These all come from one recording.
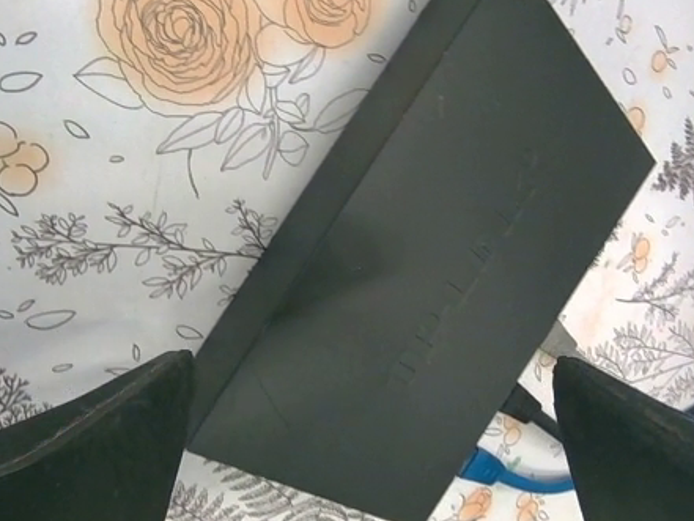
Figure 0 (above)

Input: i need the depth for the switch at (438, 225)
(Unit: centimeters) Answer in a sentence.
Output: In this image, the depth of the switch at (438, 225) is roughly 18 cm.
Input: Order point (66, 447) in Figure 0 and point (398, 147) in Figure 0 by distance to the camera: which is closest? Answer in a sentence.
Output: Of point (66, 447) in Figure 0 and point (398, 147) in Figure 0, the one in front from the camera's view is point (66, 447) in Figure 0.
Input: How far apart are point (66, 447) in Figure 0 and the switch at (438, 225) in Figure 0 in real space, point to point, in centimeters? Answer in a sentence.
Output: The switch at (438, 225) in Figure 0 lies at a distance from point (66, 447) in Figure 0 of about 12 cm.
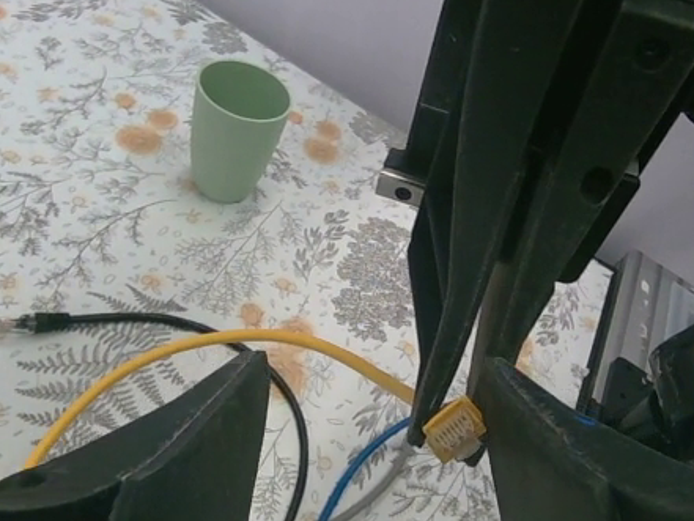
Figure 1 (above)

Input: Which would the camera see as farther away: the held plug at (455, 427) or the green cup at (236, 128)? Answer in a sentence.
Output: Between the held plug at (455, 427) and the green cup at (236, 128), the greater distance from the camera belongs to the green cup.
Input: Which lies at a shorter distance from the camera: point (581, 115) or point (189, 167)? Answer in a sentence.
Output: When point (581, 115) and point (189, 167) are compared by distance to the camera, the closer is point (581, 115).
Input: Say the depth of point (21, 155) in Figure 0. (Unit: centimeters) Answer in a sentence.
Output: Looking through the camera, point (21, 155) in Figure 0 is about 15 cm away.
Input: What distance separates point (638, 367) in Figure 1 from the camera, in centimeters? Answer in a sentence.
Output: The range from the camera to point (638, 367) in Figure 1 is 61 cm.
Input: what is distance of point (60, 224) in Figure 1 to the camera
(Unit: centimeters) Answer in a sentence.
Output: Point (60, 224) in Figure 1 sits 49 cm from the camera.
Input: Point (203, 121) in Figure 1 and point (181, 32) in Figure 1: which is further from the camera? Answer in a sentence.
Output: Seen from the camera, of point (203, 121) in Figure 1 and point (181, 32) in Figure 1 the further one is point (181, 32) in Figure 1.
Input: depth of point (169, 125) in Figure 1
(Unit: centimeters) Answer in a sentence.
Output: In camera coordinates, point (169, 125) in Figure 1 has a depth of 61 cm.
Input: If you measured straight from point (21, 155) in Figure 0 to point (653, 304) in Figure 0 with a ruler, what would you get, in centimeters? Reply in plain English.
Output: Straight-line distance, point (21, 155) in Figure 0 to point (653, 304) in Figure 0: 27 cm.
